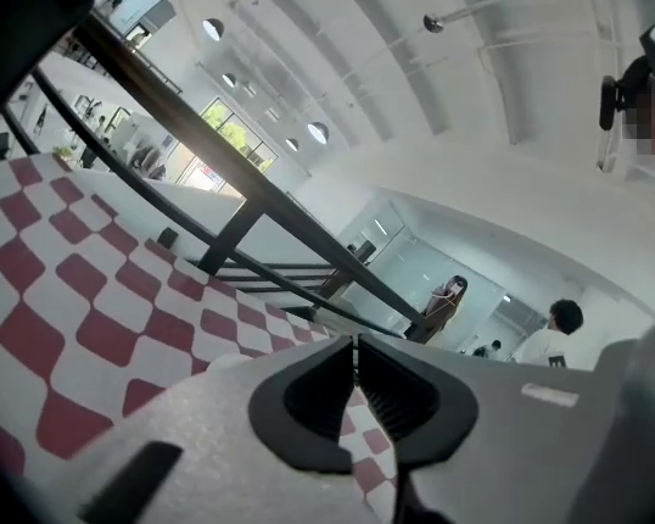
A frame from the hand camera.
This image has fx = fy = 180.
point column 223, row 198 to point column 218, row 325 depth separation ... 1.39m
camera-to-point column 492, row 150 distance ... 1.94m
distance point column 426, row 116 to point column 352, row 81 ... 1.94m
nearest to cam (point column 426, row 116|point column 326, row 89) ... Point column 426, row 116
